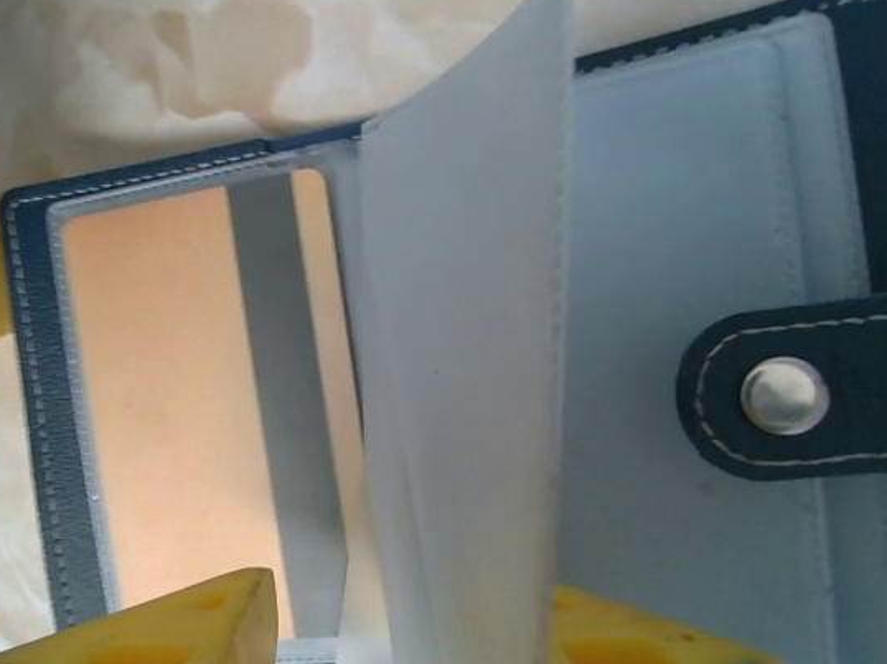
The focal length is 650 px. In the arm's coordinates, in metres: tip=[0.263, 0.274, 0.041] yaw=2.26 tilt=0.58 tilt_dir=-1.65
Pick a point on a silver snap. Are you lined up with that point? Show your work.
Silver snap: at (785, 392)
Going straight down, the gripper lands at: (414, 565)
Offset right in the picture ≈ 0.050 m
Offset up in the picture ≈ 0.031 m
Picture right, in the arm's axes = (cos(yaw), sin(yaw)) = (cos(2.26), sin(2.26)) = (-0.636, 0.772)
Picture up, in the arm's axes = (-sin(yaw), cos(yaw)) = (-0.772, -0.636)
Move = offset right × picture right + offset up × picture up = 0.050 × (-0.636, 0.772) + 0.031 × (-0.772, -0.636) = (-0.056, 0.019) m
New position = tip + move = (0.263, 0.274) + (-0.056, 0.019) = (0.207, 0.293) m
Length of the move = √((-0.056)² + 0.019²) = 0.059 m
Lined up (within 0.02 m)? 0.059 ≥ 0.02, so no
